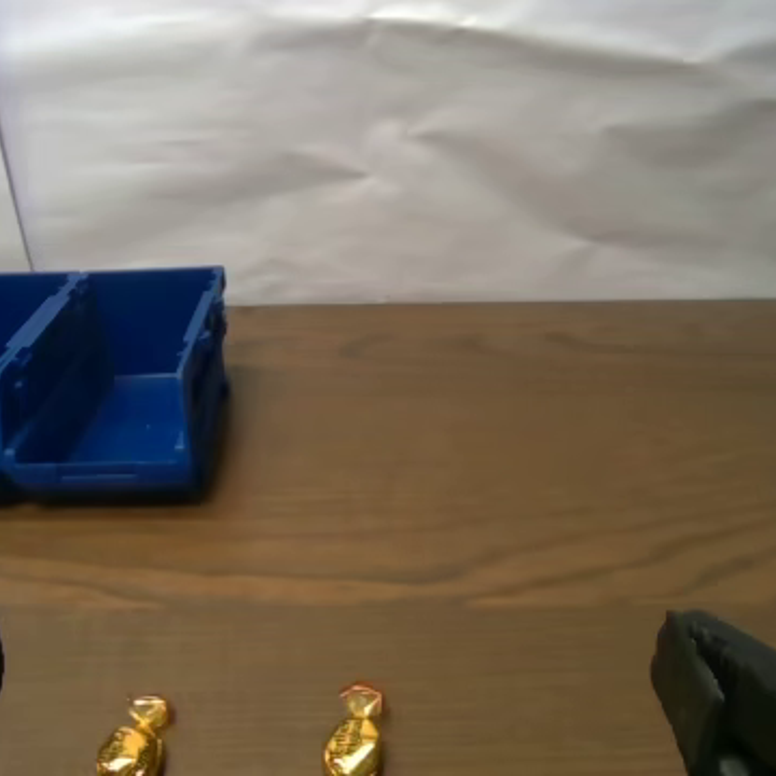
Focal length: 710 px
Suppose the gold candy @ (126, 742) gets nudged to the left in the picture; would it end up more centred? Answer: no
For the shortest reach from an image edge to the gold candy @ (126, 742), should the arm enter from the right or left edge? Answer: left
